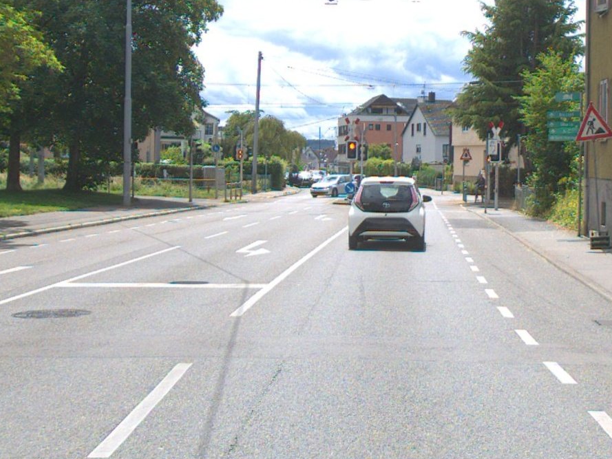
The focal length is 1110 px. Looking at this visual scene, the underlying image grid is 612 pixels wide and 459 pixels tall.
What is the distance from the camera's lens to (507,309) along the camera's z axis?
1308 centimetres

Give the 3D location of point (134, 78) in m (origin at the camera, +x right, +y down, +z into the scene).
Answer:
(-7.24, -6.10, 47.35)

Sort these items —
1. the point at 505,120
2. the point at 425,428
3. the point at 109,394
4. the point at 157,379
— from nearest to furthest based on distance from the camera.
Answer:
the point at 425,428 → the point at 109,394 → the point at 157,379 → the point at 505,120

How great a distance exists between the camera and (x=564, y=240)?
2575 centimetres

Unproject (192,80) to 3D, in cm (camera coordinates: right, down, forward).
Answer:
(-512, -644, 5041)

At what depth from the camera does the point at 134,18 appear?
1880 inches

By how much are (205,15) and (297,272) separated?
129 ft

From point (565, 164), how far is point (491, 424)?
1369 inches

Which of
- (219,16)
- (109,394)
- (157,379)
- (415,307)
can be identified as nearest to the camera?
(109,394)

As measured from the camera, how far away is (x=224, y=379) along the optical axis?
8.33m

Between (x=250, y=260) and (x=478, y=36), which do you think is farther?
(x=478, y=36)

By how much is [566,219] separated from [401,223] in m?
12.1

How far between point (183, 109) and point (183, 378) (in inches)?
1612

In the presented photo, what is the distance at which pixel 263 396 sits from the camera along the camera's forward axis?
7757 millimetres

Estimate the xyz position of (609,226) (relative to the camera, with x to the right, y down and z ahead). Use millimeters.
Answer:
(6813, -71, 24631)

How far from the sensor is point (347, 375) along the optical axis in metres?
8.78

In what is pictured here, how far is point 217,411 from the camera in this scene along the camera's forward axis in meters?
7.27

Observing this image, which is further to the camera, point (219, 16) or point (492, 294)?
point (219, 16)

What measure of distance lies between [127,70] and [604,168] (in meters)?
26.8

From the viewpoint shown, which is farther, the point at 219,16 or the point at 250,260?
the point at 219,16

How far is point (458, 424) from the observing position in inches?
273

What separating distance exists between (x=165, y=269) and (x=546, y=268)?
6435mm

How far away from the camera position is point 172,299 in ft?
45.8
